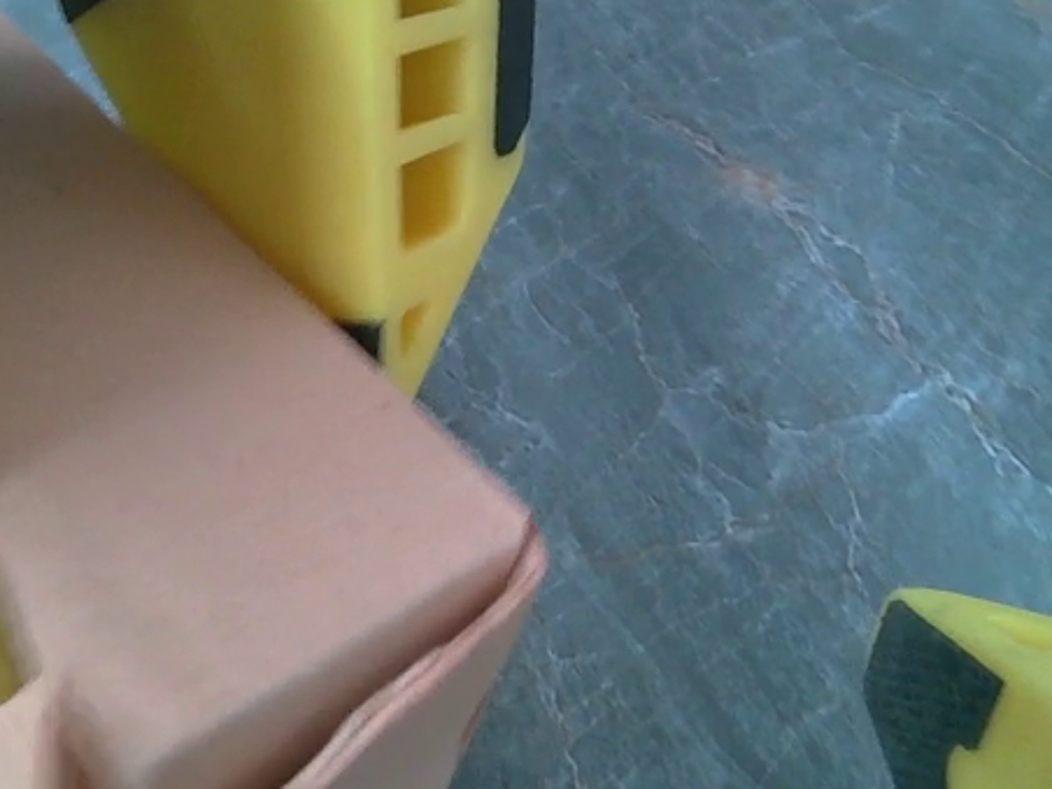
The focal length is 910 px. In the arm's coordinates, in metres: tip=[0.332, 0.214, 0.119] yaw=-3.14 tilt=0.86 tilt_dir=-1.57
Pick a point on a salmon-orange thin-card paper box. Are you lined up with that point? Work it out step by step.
Salmon-orange thin-card paper box: pixel (257, 580)
Where the gripper would land if lowered straight down: (418, 634)
Error right in the image ≈ -0.011 m
Error up in the image ≈ 0.002 m
Image right, in the arm's axes = (cos(yaw), sin(yaw)) = (cos(-3.14), sin(-3.14)) = (-1.000, -0.002)
Image up, in the arm's axes = (-sin(yaw), cos(yaw)) = (0.002, -1.000)
Move = error right × image right + error up × image up = -0.011 × (-1.000, -0.002) + 0.002 × (0.002, -1.000) = (0.011, -0.002) m
New position = tip + move = (0.332, 0.214) + (0.011, -0.002) = (0.343, 0.212) m
Distance to move = √(0.011² + (-0.002)²) = 0.011 m
Lined up (within 0.02 m)? 0.011 < 0.02, so yes
